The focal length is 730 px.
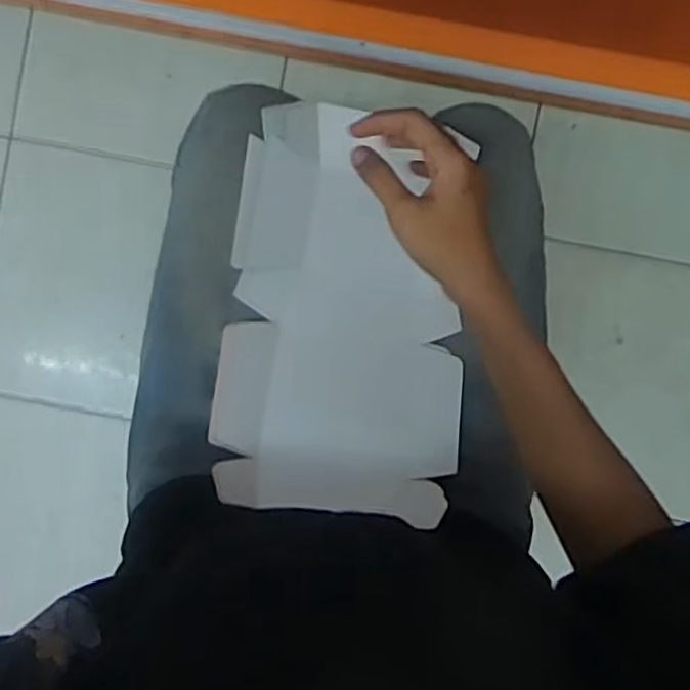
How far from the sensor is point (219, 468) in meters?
0.508

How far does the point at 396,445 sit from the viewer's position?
0.536 m

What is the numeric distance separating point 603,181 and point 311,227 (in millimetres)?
666

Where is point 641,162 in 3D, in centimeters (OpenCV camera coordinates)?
(44.3, -27.3, 108.9)

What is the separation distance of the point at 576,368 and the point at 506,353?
68.7cm

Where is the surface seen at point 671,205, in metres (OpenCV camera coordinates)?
(0.486, -0.208, 1.087)

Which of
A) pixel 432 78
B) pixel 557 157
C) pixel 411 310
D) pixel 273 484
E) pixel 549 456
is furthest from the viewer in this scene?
pixel 557 157

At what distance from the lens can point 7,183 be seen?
43.24 inches

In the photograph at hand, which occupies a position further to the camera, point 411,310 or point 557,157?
point 557,157

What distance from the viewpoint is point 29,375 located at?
3.665 feet

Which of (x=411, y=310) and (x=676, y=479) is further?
(x=676, y=479)

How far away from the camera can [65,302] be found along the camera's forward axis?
1124 mm

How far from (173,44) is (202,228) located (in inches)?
24.82

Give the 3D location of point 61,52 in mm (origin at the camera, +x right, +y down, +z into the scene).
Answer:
(-423, -437, 1090)

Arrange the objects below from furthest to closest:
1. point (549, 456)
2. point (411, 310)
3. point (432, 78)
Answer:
point (432, 78)
point (411, 310)
point (549, 456)

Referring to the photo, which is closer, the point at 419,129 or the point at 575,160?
the point at 419,129

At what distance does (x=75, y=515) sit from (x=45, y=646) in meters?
0.855

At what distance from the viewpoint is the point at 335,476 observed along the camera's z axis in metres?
0.525

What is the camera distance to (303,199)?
584 millimetres

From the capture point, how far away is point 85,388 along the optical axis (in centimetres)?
113.3

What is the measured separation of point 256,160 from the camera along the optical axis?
1.893 ft

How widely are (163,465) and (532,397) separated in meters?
0.283

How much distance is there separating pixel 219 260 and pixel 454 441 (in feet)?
0.741
